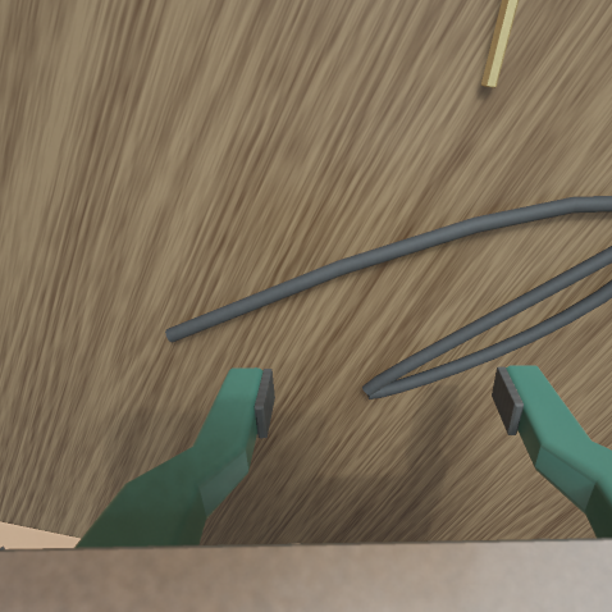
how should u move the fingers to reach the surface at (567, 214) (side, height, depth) 2.2 inches to the right, then 1.4 inches up, then 1.3 inches forward
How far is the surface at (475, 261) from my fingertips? 1.9 inches
